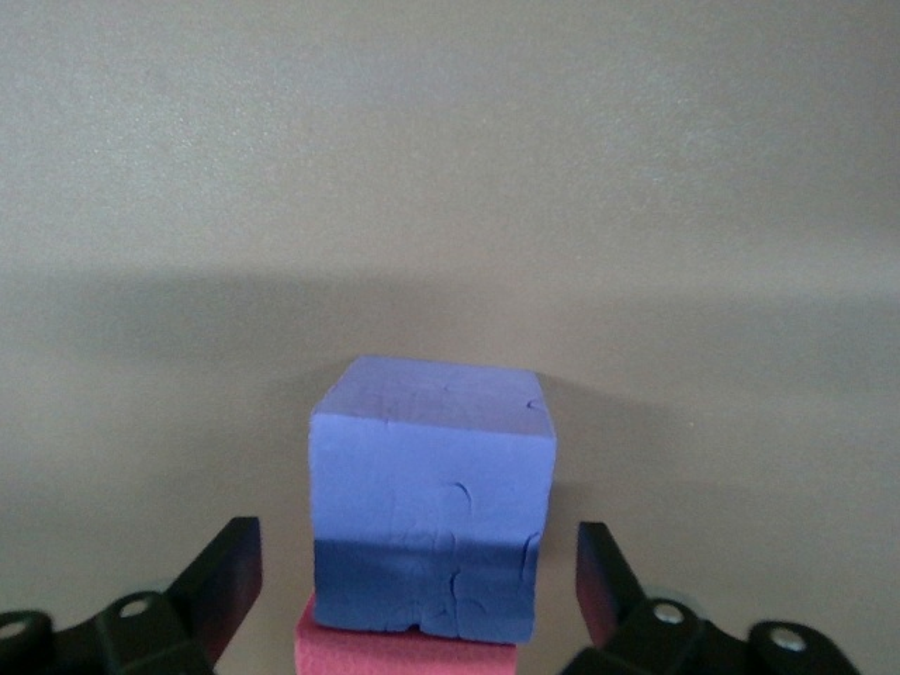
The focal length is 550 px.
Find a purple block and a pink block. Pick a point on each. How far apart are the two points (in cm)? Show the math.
Purple block: pixel (432, 495), depth ≈ 13.0 cm
Pink block: pixel (401, 656), depth ≈ 14.0 cm
Offset in the image plane ≈ 4.5 cm
Depth offset = 14.0 - 13.0 = 1.0 cm
Total distance = √(offset in the image plane² + depth offset²) = √(4.5² + 1.0²) = 4.6 cm
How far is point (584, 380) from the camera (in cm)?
17.9
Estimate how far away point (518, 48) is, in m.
0.159
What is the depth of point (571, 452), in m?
0.185
